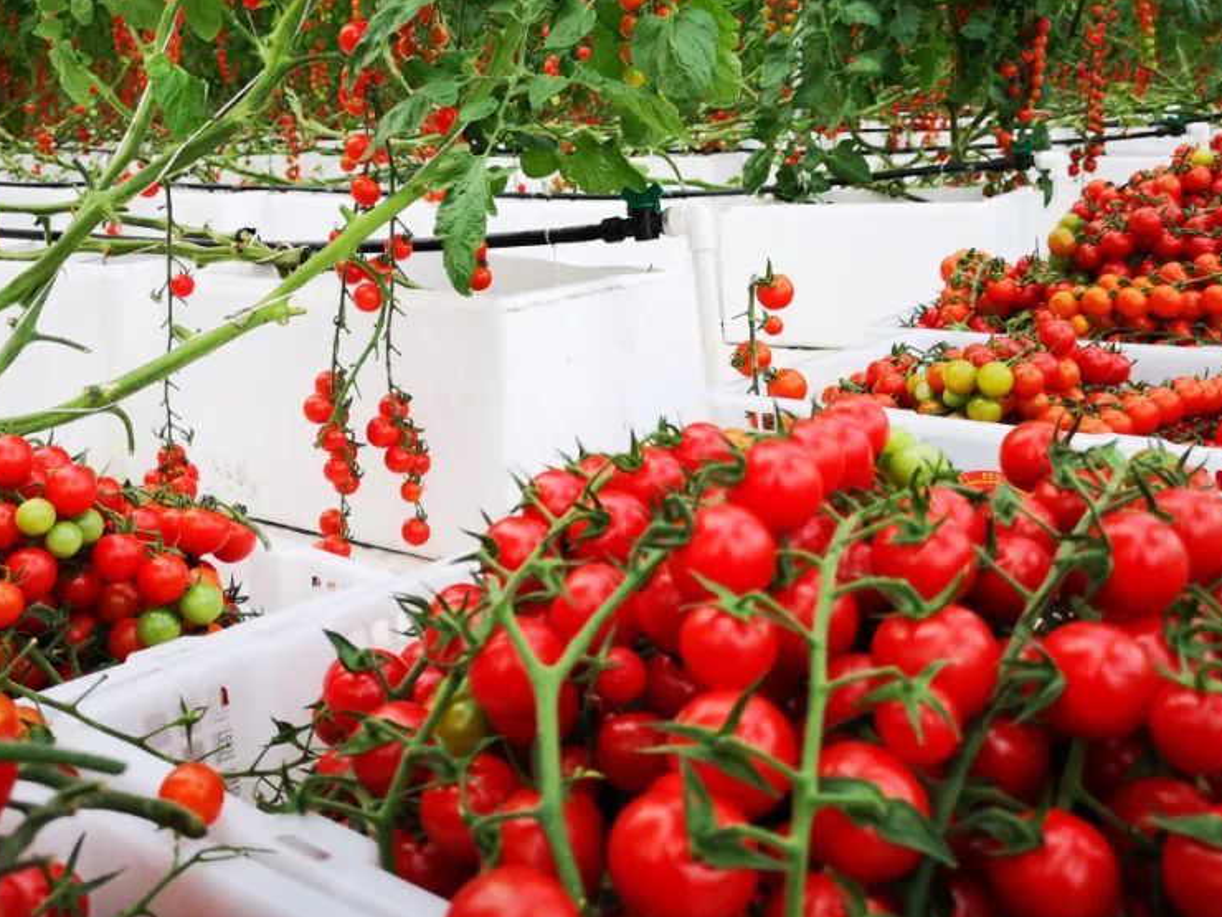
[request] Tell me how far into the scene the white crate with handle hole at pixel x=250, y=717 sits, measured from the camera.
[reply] Around 123 cm.
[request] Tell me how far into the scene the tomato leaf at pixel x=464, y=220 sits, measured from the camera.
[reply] Around 168 cm.
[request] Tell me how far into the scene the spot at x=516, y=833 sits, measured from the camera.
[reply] Around 94 cm.
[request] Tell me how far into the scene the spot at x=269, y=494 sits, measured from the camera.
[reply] Around 241 cm.
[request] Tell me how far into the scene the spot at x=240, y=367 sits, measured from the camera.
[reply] Around 239 cm.
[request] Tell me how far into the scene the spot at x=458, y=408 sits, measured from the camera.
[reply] Around 218 cm.
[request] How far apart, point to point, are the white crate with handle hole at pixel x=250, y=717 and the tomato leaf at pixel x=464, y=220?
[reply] Around 60 cm.
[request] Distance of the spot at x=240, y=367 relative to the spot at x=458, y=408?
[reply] Around 37 cm.
